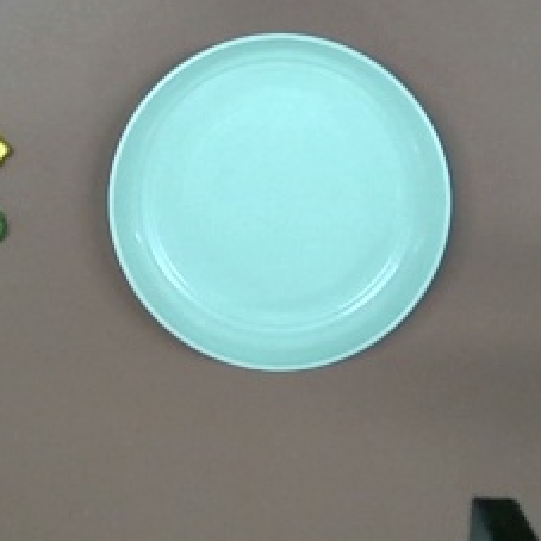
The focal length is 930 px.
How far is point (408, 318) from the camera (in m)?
0.570
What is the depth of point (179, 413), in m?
0.582
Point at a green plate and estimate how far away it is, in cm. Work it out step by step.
Location: (280, 201)
Edge pixels: (108, 202), (451, 202)
Span in the image = 451 − 108 = 343 px
Real span ≈ 20.0 cm
Depth = focal length × real span / span in the image = 930 × 20.0 / 343 = 54.2 cm
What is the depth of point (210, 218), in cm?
55.7
